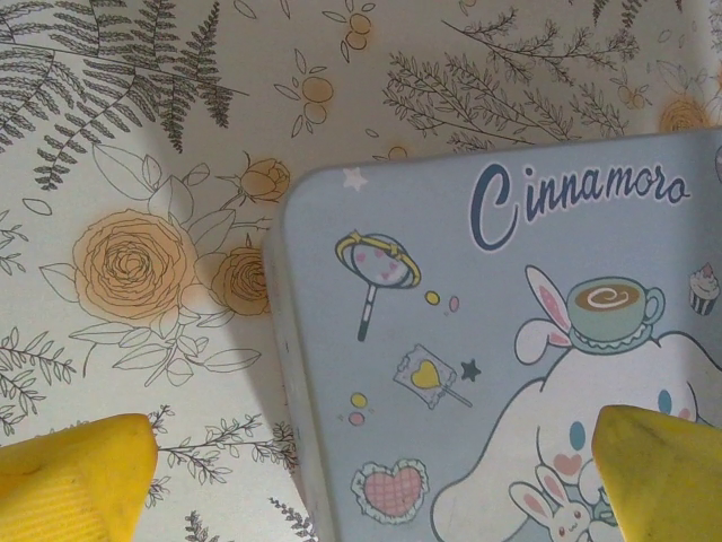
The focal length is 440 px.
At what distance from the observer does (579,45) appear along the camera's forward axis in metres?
0.228

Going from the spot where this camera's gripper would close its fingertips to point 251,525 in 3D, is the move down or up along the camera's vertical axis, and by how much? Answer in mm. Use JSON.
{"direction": "down", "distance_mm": 61}

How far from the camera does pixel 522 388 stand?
12.2cm

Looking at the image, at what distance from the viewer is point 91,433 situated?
8.2 cm

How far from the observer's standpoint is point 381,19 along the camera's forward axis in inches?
7.57

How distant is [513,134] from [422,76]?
5.3 centimetres

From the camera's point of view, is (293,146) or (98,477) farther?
(293,146)

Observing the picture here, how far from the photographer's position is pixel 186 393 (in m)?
0.160

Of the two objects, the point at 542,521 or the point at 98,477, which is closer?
the point at 98,477

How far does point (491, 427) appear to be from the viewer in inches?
4.73

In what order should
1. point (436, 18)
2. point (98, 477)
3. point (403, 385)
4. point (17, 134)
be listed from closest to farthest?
1. point (98, 477)
2. point (403, 385)
3. point (17, 134)
4. point (436, 18)

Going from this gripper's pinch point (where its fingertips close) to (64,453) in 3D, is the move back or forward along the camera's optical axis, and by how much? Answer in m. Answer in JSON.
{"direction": "back", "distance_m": 0.020}

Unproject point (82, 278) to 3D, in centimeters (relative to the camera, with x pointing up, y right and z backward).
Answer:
(-0.2, -9.8, -15.1)

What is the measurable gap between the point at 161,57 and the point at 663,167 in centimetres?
17.8

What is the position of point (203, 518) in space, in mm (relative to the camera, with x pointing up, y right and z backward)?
(-91, -59, -160)

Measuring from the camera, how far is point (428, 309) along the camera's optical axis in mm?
113

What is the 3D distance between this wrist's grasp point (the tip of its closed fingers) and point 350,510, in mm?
26

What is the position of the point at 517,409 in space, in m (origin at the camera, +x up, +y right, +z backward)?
(-0.038, 0.042, -0.122)

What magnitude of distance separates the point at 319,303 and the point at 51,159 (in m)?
0.118

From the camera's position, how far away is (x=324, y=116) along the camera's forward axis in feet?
0.597

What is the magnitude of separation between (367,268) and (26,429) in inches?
5.11

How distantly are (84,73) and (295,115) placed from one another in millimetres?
76

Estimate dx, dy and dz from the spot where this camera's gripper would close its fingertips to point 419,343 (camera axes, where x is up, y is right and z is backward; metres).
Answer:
(0.016, 0.012, -0.019)

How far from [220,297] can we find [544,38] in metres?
0.201

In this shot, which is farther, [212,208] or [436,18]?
[436,18]

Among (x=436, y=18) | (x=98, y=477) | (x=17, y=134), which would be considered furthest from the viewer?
(x=436, y=18)

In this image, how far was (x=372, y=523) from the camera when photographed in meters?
0.106
